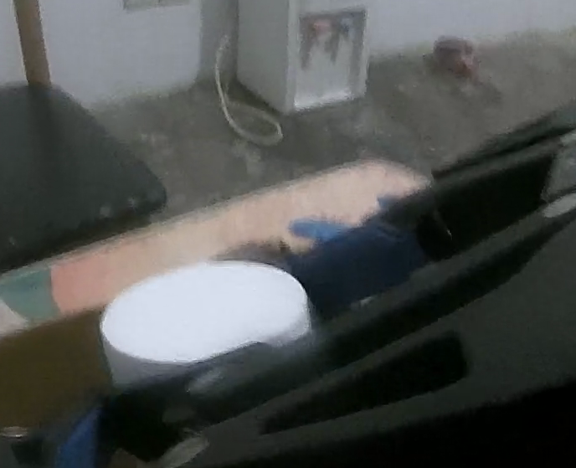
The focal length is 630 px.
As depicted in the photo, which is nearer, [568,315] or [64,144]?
[568,315]

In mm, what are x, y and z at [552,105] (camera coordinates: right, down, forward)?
(788, -381, 1725)

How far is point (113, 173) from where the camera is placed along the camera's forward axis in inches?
20.40

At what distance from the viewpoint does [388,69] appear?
181.7cm

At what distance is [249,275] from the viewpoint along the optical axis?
0.509ft

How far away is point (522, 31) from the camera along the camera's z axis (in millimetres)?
2116

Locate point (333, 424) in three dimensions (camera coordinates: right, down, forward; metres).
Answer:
(0.005, 0.020, 0.063)

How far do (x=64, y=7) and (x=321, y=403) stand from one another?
4.836 ft

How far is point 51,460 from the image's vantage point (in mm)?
97

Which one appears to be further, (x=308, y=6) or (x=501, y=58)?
(x=501, y=58)

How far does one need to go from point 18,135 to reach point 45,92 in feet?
0.355

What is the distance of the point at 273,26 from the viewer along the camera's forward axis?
56.69 inches

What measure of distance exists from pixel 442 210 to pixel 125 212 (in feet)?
1.233

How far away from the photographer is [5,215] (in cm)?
46.8

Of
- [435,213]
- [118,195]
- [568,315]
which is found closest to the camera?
[568,315]

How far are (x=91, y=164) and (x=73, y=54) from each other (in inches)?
40.05

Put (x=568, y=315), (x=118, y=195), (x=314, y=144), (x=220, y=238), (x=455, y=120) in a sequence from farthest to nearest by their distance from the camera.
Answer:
(x=455, y=120), (x=314, y=144), (x=118, y=195), (x=220, y=238), (x=568, y=315)

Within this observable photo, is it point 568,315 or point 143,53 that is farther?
point 143,53

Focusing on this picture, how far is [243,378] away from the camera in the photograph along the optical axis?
9.0 cm

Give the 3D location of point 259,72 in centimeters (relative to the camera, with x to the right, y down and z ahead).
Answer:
(-6.7, -40.9, 155.8)

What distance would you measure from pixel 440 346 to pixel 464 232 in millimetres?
87

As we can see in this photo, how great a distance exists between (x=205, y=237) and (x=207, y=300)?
23.8cm

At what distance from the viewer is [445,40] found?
6.174 feet
